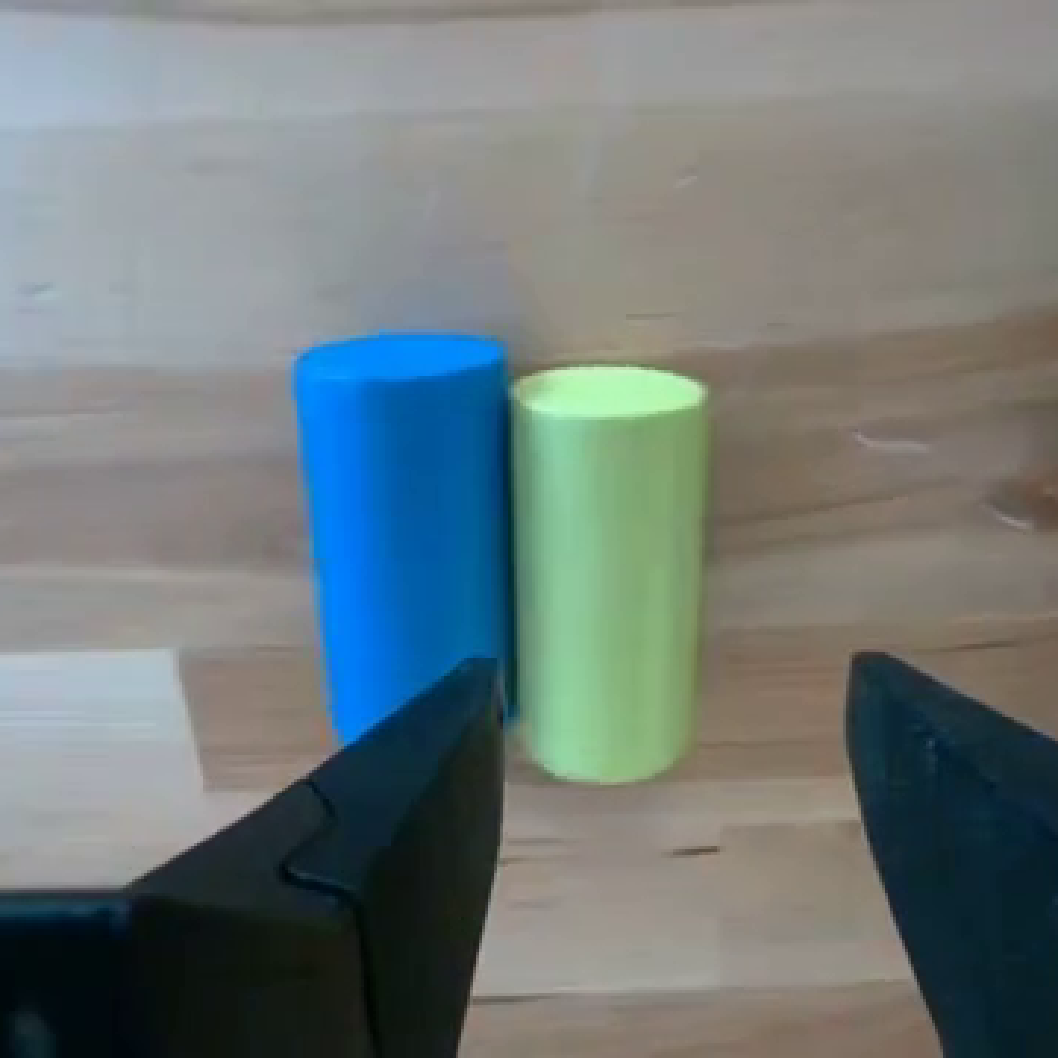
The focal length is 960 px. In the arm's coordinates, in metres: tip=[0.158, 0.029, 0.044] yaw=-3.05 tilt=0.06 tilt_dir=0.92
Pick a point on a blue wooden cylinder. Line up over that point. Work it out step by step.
Blue wooden cylinder: at (398, 395)
Where the gripper would land: (677, 566)
Offset right in the picture ~ -0.039 m
Offset up in the picture ~ 0.027 m
Picture right, in the arm's axes = (cos(yaw), sin(yaw)) = (cos(-3.05), sin(-3.05)) = (-0.996, -0.091)
Picture up, in the arm's axes = (-sin(yaw), cos(yaw)) = (0.091, -0.996)
Move = offset right * picture right + offset up * picture up = -0.039 * (-0.996, -0.091) + 0.027 * (0.091, -0.996) = (0.041, -0.023) m
New position = tip + move = (0.158, 0.029) + (0.041, -0.023) = (0.199, 0.006) m
Length of the move = sqrt(0.041**2 + (-0.023)**2) = 0.047 m
Lined up before moving (within 0.02 m)? 0.047 >= 0.02, so no
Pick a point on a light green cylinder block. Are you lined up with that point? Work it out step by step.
Light green cylinder block: at (609, 421)
Where the gripper would land: (677, 566)
Offset right in the picture ~ -0.010 m
Offset up in the picture ~ 0.023 m
Picture right, in the arm's axes = (cos(yaw), sin(yaw)) = (cos(-3.05), sin(-3.05)) = (-0.996, -0.091)
Picture up, in the arm's axes = (-sin(yaw), cos(yaw)) = (0.091, -0.996)
Move = offset right * picture right + offset up * picture up = -0.010 * (-0.996, -0.091) + 0.023 * (0.091, -0.996) = (0.012, -0.022) m
New position = tip + move = (0.158, 0.029) + (0.012, -0.022) = (0.170, 0.007) m
Length of the move = sqrt(0.012**2 + (-0.022)**2) = 0.025 m
Lined up (within 0.02 m)? 0.025 >= 0.02, so no
